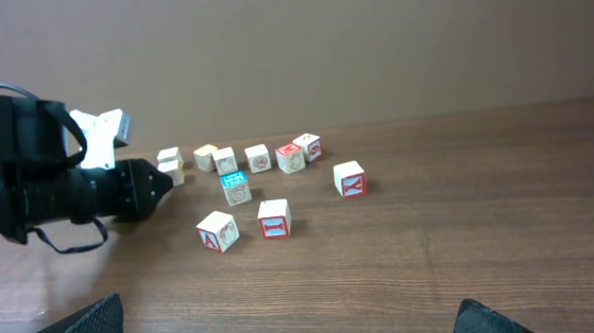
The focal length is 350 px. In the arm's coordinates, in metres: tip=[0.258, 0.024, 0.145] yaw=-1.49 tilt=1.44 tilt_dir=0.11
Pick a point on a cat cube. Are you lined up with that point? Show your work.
Cat cube: pixel (350, 174)
Where the gripper would land, going straight down: below the picture
Error right in the picture ≈ 0.048 m
Error up in the picture ≈ 0.287 m
Picture right, in the arm's axes = (cos(yaw), sin(yaw)) = (cos(-1.49), sin(-1.49)) = (0.081, -0.997)
Picture up, in the arm's axes = (-sin(yaw), cos(yaw)) = (0.997, 0.081)
Move = error right * picture right + error up * picture up = 0.048 * (0.081, -0.997) + 0.287 * (0.997, 0.081) = (0.290, -0.025) m
New position = tip + move = (0.258, 0.024) + (0.290, -0.025) = (0.548, -0.001) m
Distance to move = sqrt(0.290^2 + (-0.025)^2) = 0.291 m
Lined up (within 0.02 m)? 0.291 >= 0.02, so no
